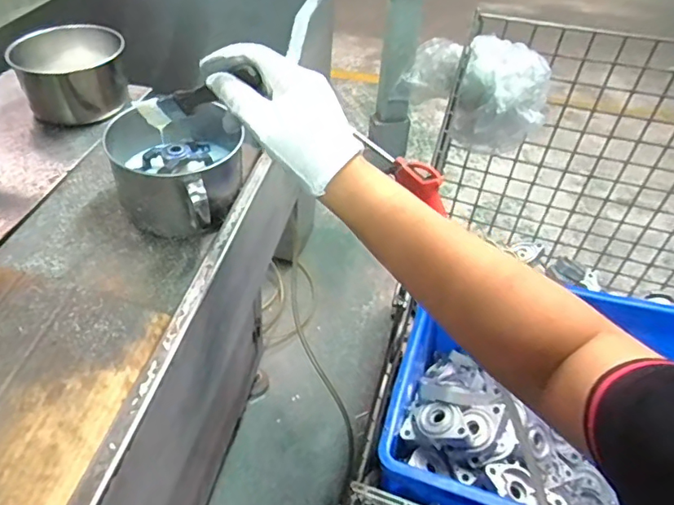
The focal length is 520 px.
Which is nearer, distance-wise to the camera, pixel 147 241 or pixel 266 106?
pixel 266 106

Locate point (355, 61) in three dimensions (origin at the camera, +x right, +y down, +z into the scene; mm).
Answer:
(86, -958, 2555)

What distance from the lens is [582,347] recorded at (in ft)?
1.221

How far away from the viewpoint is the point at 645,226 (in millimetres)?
1332

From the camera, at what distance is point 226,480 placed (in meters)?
1.158

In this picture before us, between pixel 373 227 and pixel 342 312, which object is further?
pixel 342 312

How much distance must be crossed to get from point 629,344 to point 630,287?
1221mm

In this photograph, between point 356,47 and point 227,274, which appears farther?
point 356,47

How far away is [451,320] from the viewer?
0.398 m

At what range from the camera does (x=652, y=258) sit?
1413mm

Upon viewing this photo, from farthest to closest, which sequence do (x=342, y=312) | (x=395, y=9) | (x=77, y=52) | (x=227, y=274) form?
(x=342, y=312) > (x=395, y=9) > (x=77, y=52) > (x=227, y=274)

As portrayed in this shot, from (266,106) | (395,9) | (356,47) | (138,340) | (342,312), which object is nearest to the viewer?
(266,106)

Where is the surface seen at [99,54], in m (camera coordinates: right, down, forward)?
(-0.329, -0.273, 0.665)

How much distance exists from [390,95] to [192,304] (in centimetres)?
62.4

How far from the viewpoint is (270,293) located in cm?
156.4

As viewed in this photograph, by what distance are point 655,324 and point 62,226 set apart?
3.265ft

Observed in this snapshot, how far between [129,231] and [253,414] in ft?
2.879

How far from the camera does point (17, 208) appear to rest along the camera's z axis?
53.1 centimetres

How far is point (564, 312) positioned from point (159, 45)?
77.3cm

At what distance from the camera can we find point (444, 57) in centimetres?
86.3

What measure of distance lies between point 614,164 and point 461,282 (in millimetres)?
922

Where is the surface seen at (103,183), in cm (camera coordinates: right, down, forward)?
(-26.7, -7.9, 55.7)

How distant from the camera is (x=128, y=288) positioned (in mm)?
453
